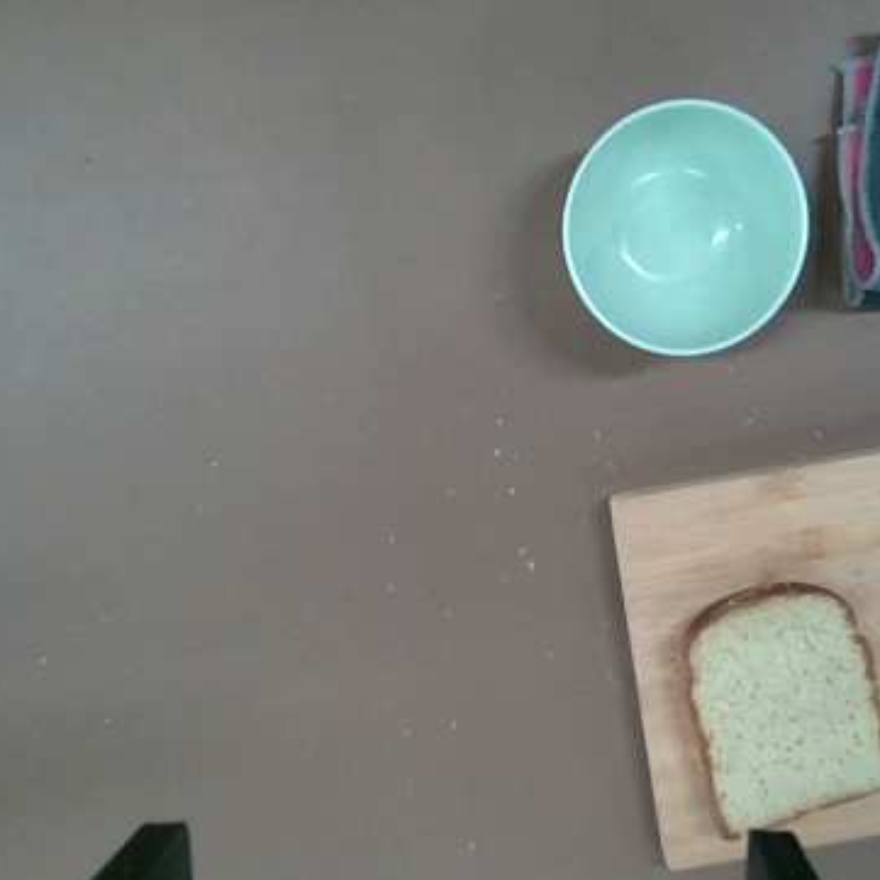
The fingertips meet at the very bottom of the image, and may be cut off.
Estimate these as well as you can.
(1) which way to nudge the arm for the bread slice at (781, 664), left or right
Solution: right
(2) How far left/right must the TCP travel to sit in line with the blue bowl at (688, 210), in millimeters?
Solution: right by 91 millimeters
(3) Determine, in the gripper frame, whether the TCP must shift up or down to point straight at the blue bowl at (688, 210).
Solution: up
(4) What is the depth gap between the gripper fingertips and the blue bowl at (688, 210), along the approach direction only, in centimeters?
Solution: roughly 34.6 centimeters
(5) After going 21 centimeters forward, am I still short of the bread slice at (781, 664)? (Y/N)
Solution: Y
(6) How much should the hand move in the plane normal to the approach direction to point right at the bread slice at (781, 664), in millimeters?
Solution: right by 150 millimeters, down by 70 millimeters
